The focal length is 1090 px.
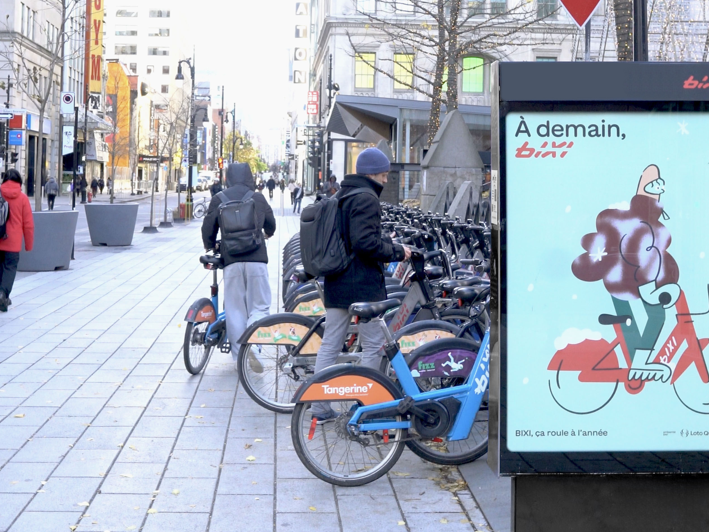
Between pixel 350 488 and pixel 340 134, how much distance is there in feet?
78.1

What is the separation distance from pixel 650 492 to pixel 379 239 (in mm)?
2463

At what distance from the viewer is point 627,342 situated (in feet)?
15.2

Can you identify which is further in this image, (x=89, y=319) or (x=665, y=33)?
(x=665, y=33)

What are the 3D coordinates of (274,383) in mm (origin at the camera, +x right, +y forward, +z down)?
(-576, 7908, 844)

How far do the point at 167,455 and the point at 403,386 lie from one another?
4.88 feet

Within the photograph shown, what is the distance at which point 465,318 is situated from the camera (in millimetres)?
7118

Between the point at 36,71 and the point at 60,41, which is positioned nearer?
the point at 60,41

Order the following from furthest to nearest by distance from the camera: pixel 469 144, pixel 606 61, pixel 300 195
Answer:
pixel 300 195 > pixel 469 144 > pixel 606 61

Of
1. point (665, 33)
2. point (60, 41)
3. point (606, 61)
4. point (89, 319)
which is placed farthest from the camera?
point (60, 41)

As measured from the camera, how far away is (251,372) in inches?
309

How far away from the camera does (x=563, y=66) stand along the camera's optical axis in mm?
4525

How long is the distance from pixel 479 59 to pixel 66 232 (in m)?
49.8

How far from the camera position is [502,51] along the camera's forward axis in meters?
57.6

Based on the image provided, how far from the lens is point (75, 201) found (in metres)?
40.2

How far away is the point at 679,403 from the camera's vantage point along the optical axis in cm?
467

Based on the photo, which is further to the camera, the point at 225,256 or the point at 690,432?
the point at 225,256

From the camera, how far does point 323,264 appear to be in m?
6.68

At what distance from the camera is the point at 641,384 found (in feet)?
15.3

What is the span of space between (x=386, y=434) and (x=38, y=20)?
6446 cm

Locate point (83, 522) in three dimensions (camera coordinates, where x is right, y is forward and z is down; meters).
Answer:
(-1.26, 5.08, 1.19)

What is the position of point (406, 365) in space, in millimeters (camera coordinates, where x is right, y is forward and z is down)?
(290, 6112, 553)

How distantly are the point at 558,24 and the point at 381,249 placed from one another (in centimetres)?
6038
